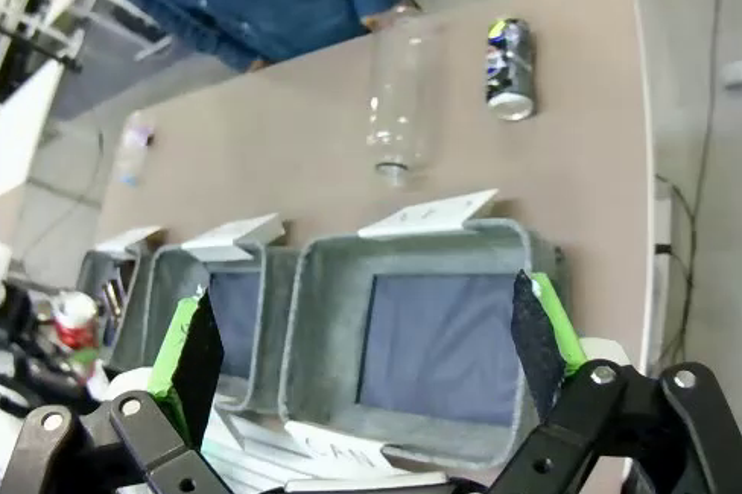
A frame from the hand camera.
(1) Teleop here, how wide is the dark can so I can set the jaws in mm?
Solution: 57 mm
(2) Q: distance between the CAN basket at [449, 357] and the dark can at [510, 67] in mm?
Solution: 330 mm
